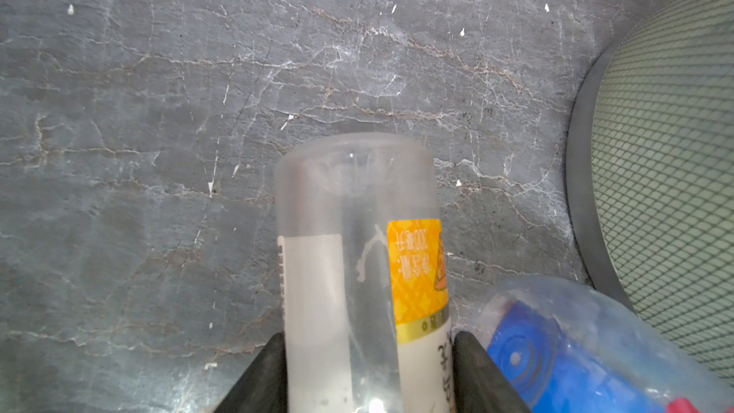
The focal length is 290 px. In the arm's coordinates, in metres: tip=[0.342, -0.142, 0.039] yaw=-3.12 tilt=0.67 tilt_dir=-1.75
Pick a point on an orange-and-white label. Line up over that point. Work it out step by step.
Orange-and-white label: pixel (418, 277)
Going straight down, the gripper lands at: (373, 356)
Error right in the picture ≈ 0.008 m
Error up in the picture ≈ 0.026 m
Picture right, in the arm's axes = (cos(yaw), sin(yaw)) = (cos(-3.12), sin(-3.12)) = (-1.000, -0.022)
Picture up, in the arm's axes = (-sin(yaw), cos(yaw)) = (0.022, -1.000)
Move = error right * picture right + error up * picture up = 0.008 * (-1.000, -0.022) + 0.026 * (0.022, -1.000) = (-0.007, -0.026) m
New position = tip + move = (0.342, -0.142) + (-0.007, -0.026) = (0.335, -0.168) m
Length of the move = sqrt((-0.007)^2 + (-0.026)^2) = 0.027 m
Lined up before moving (within 0.02 m)? 0.027 >= 0.02, so no
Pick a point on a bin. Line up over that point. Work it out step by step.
Bin: pixel (698, 147)
Going straight down, the gripper lands at: (373, 356)
Error right in the picture ≈ 0.112 m
Error up in the picture ≈ 0.065 m
Picture right, in the arm's axes = (cos(yaw), sin(yaw)) = (cos(-3.12), sin(-3.12)) = (-1.000, -0.022)
Picture up, in the arm's axes = (-sin(yaw), cos(yaw)) = (0.022, -1.000)
Move = error right * picture right + error up * picture up = 0.112 * (-1.000, -0.022) + 0.065 * (0.022, -1.000) = (-0.111, -0.067) m
New position = tip + move = (0.342, -0.142) + (-0.111, -0.067) = (0.231, -0.209) m
Length of the move = sqrt((-0.111)^2 + (-0.067)^2) = 0.130 m
Lined up before moving (within 0.02 m)? 0.130 >= 0.02, so no
